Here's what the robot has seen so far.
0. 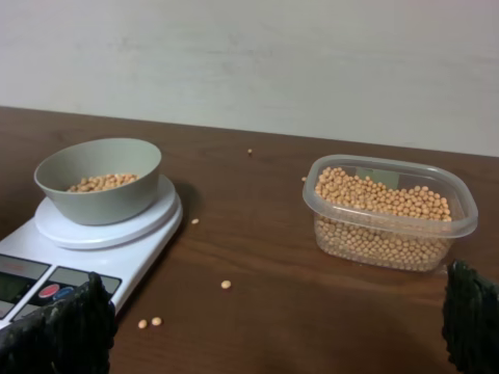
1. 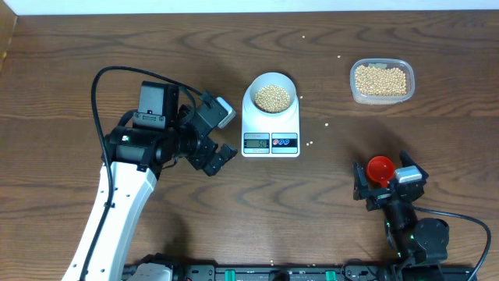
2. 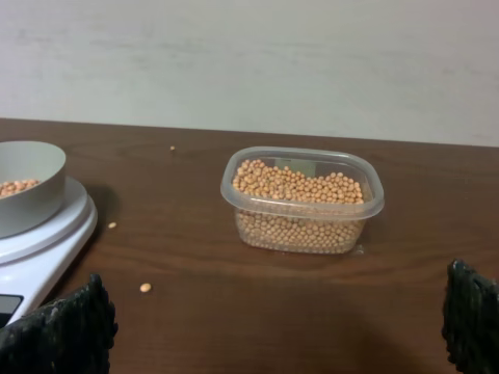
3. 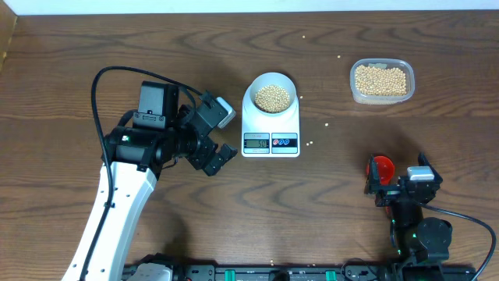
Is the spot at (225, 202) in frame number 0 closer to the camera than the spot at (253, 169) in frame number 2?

no

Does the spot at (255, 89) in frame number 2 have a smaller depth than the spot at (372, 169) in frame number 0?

no

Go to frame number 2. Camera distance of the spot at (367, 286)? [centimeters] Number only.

31.4

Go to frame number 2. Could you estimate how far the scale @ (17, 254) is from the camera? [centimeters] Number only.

29.8

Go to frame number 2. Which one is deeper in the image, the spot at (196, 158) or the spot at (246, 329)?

spot at (196, 158)

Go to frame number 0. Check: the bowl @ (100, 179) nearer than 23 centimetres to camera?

no

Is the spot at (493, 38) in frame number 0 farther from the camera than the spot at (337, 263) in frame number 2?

yes

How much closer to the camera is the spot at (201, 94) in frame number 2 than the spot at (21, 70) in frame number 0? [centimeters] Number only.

11.1

